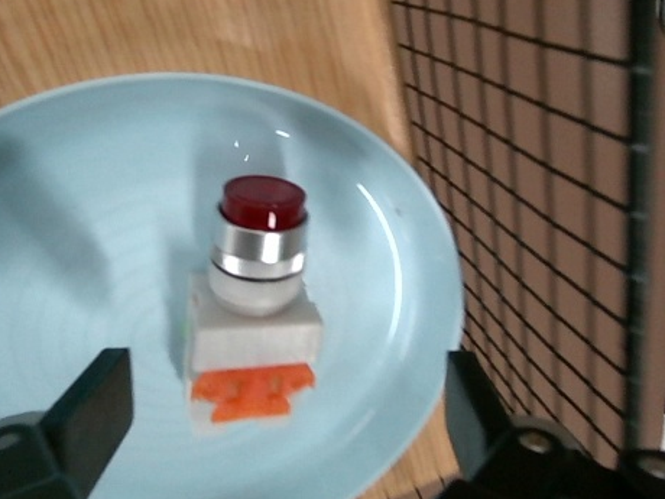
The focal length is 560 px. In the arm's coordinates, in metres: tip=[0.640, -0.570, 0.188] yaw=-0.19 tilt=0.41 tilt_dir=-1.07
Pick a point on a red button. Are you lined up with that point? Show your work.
Red button: pixel (266, 203)
Going straight down, the gripper lands at: (281, 361)
Offset right in the picture ≈ -0.001 m
Offset up in the picture ≈ 0.051 m
Picture right, in the arm's axes = (cos(yaw), sin(yaw)) = (cos(-0.19), sin(-0.19)) = (0.982, -0.189)
Picture up, in the arm's axes = (-sin(yaw), cos(yaw)) = (0.189, 0.982)
Move = offset right × picture right + offset up × picture up = -0.001 × (0.982, -0.189) + 0.051 × (0.189, 0.982) = (0.009, 0.050) m
New position = tip + move = (0.640, -0.570) + (0.009, 0.050) = (0.649, -0.520) m
Distance to move = √(0.009² + 0.050²) = 0.051 m
Lined up (within 0.02 m)? 0.051 ≥ 0.02, so no
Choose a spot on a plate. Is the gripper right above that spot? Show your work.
Plate: pixel (38, 242)
Going straight down, the gripper lands at: (281, 361)
Offset right in the picture ≈ -0.067 m
Offset up in the picture ≈ 0.039 m
Picture right, in the arm's axes = (cos(yaw), sin(yaw)) = (cos(-0.19), sin(-0.19)) = (0.982, -0.189)
Picture up, in the arm's axes = (-sin(yaw), cos(yaw)) = (0.189, 0.982)
Move = offset right × picture right + offset up × picture up = -0.067 × (0.982, -0.189) + 0.039 × (0.189, 0.982) = (-0.058, 0.051) m
New position = tip + move = (0.640, -0.570) + (-0.058, 0.051) = (0.582, -0.519) m
Distance to move = √((-0.058)² + 0.051²) = 0.077 m
Lined up (within 0.02 m)? 0.077 ≥ 0.02, so no
